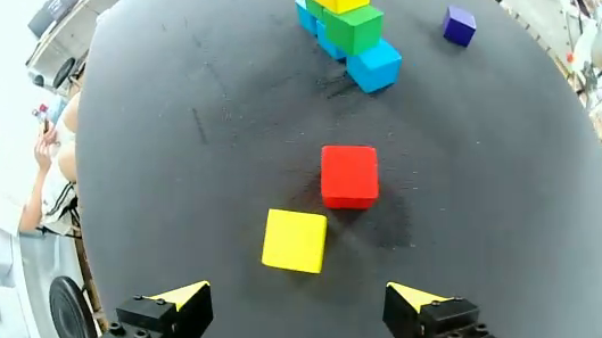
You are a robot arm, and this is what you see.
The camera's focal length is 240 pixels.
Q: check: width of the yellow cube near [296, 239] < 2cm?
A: no
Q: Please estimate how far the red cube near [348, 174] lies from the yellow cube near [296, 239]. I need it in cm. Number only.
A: 4.6
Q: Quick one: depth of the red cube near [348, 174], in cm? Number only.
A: 13.2
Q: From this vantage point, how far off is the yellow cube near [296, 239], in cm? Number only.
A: 12.9
